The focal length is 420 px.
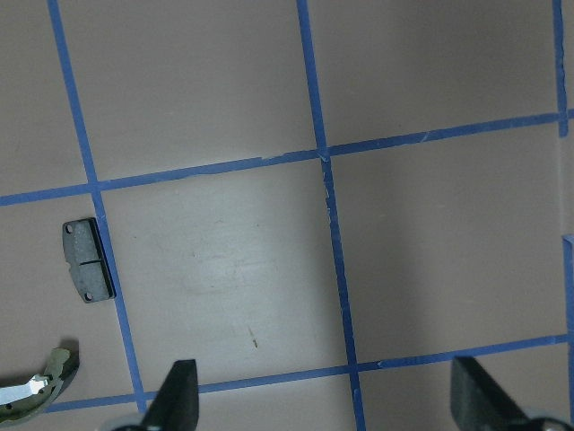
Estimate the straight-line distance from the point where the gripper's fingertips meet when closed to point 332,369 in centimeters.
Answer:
32.5

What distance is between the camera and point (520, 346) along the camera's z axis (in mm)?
456

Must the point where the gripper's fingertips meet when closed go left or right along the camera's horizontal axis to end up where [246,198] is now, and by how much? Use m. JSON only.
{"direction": "left", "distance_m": 0.057}

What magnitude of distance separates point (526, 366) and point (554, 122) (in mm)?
265

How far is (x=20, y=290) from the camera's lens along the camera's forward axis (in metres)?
0.451

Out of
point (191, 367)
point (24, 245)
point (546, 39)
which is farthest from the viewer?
point (24, 245)

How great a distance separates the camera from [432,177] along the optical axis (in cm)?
42.8

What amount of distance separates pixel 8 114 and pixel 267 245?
0.972 feet

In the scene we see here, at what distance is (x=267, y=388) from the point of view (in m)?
0.468

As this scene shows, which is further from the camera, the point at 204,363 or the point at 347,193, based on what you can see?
the point at 204,363

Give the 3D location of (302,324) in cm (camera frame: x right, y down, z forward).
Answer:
(1.5, 11.7, 45.5)

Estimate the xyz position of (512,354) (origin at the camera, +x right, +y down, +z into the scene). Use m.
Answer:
(0.246, 0.151, 0.458)

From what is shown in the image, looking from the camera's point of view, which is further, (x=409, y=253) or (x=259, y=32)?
(x=409, y=253)

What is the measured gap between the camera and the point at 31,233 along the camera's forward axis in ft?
1.447

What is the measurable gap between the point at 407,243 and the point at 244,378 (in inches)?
9.21

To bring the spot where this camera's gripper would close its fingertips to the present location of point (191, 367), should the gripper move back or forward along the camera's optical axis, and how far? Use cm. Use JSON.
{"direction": "back", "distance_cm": 2.1}

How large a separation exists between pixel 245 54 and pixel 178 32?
6.9 cm

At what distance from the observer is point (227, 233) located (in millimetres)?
440

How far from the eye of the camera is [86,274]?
438 millimetres

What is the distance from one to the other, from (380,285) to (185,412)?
34.5 centimetres

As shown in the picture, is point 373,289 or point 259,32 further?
point 373,289

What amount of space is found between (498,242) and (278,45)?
304mm

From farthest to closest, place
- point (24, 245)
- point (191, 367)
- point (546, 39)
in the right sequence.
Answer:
1. point (24, 245)
2. point (546, 39)
3. point (191, 367)

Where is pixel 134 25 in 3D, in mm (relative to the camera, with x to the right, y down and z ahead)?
(-152, -188, 407)

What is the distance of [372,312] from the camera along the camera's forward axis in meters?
0.453

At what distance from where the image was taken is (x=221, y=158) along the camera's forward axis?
0.427 meters

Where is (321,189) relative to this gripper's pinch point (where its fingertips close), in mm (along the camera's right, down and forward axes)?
(21, -87, 271)
